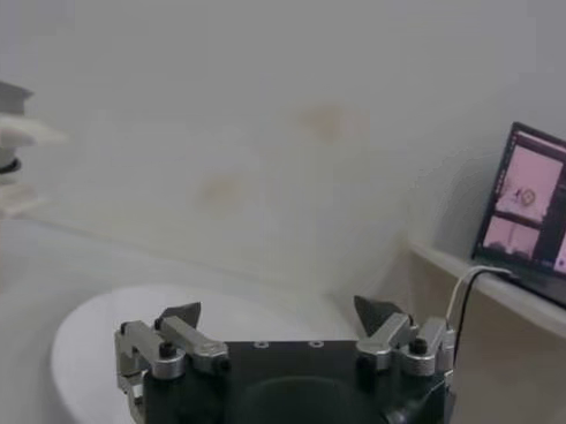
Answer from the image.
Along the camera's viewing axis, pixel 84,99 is 63.4 cm out.
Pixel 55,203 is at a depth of 64.3 cm.
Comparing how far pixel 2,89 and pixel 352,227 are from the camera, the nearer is pixel 2,89.
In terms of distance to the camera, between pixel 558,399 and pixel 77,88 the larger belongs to pixel 558,399.
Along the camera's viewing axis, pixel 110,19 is 62.3 cm out.
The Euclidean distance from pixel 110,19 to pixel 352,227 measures 57.0 cm.
